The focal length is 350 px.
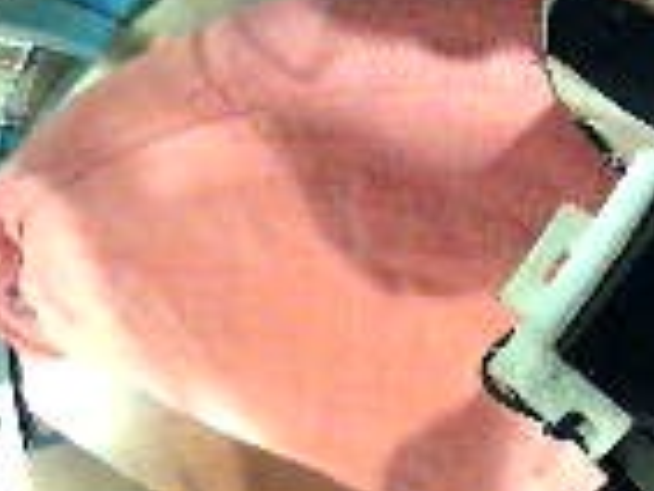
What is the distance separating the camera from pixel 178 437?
285mm

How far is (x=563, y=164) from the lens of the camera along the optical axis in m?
0.138

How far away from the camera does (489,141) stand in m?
0.157

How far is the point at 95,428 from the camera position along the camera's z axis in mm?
395
